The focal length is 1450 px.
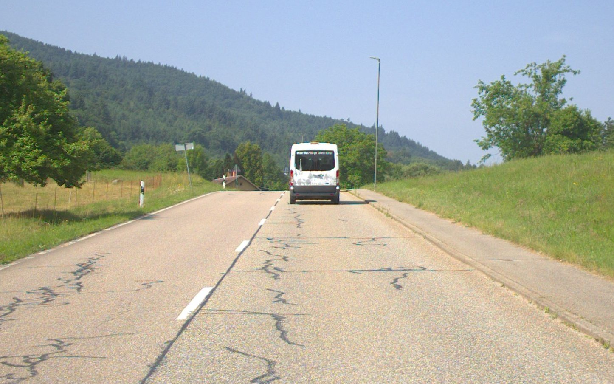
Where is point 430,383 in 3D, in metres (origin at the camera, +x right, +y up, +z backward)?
(0.89, -1.38, -10.54)

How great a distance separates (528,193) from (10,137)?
14.4 m

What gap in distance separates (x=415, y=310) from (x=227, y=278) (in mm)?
5099

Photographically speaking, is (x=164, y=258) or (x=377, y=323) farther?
(x=164, y=258)

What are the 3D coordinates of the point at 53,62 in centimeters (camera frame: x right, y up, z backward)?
(-756, 383, -4352)

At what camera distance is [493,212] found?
118 ft

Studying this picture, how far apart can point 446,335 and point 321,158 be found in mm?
43507

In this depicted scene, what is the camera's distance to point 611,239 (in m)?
25.2

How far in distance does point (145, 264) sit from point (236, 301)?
7.15 metres

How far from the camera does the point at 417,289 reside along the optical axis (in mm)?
18794

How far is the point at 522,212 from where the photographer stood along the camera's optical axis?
3386cm

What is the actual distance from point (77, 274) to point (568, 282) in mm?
7551

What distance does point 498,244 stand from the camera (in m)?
28.0

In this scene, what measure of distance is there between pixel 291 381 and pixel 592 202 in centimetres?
2074

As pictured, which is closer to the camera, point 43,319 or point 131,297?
point 43,319

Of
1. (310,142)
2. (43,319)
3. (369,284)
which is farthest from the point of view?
(310,142)

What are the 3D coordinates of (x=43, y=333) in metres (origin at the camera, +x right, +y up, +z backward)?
(-2.55, -1.36, -14.17)

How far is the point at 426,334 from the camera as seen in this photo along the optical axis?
45.0ft

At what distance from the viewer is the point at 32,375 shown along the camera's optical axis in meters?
11.3

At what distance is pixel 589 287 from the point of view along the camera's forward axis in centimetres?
1847

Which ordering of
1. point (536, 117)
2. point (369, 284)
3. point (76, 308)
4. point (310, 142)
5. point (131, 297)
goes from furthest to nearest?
1. point (536, 117)
2. point (310, 142)
3. point (369, 284)
4. point (131, 297)
5. point (76, 308)

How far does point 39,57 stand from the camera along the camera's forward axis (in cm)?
4352

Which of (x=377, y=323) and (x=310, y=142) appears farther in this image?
(x=310, y=142)
